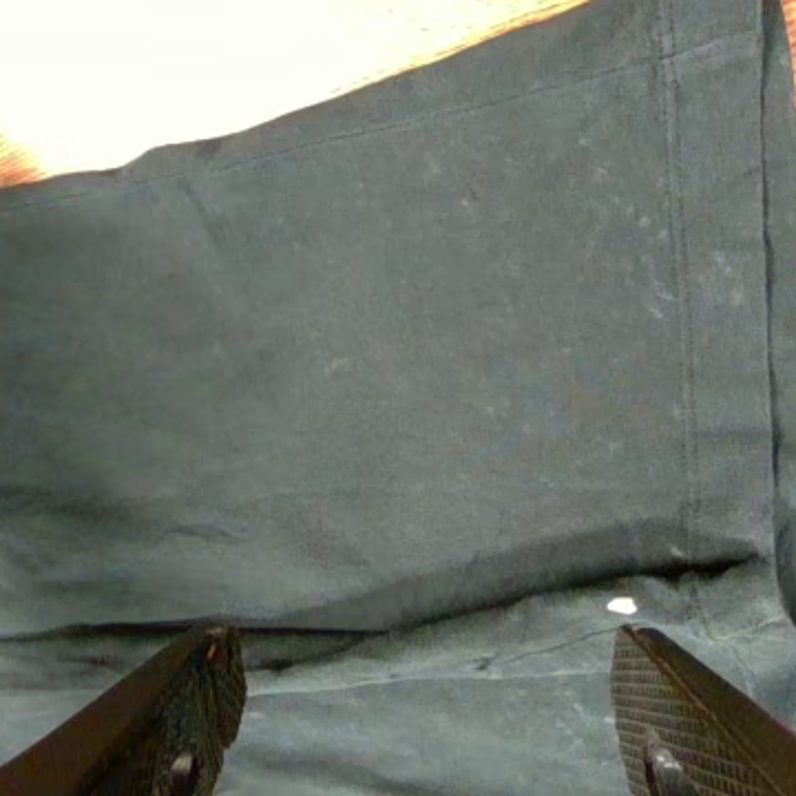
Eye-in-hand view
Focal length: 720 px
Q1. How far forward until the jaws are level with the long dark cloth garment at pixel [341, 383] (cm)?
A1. 14.8 cm

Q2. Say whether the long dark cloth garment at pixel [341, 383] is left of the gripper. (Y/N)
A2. Y

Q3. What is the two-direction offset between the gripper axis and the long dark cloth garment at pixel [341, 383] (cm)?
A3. left by 2.9 cm, down by 2.5 cm

